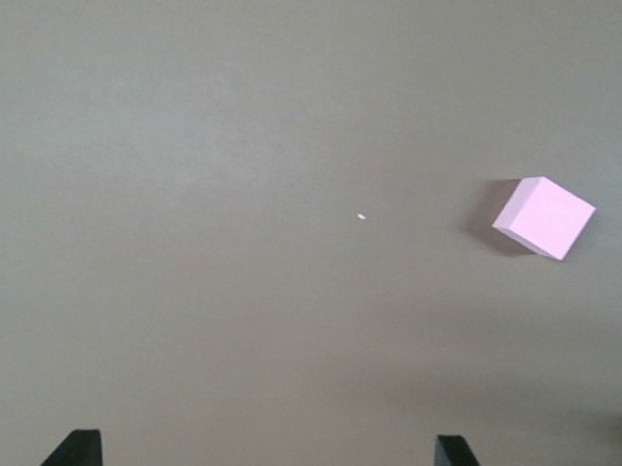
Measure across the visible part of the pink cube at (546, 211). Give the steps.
Actual span ≈ 6.6 cm
Edges: (526, 246), (562, 186)
Span in pixels = sqrt((562 - 526)^2 + (246 - 186)^2) = 70 px
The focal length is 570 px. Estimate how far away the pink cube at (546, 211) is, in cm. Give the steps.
Distance from the camera = focal length * actual span / span in pixels = 570 * 6.6 / 70 = 53.7 cm
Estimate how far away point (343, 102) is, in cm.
61.1
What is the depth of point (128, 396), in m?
0.650
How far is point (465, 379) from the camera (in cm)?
62.4
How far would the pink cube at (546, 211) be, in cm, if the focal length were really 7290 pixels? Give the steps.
Distance from the camera = focal length * actual span / span in pixels = 7290 * 6.6 / 70 = 687.3 cm
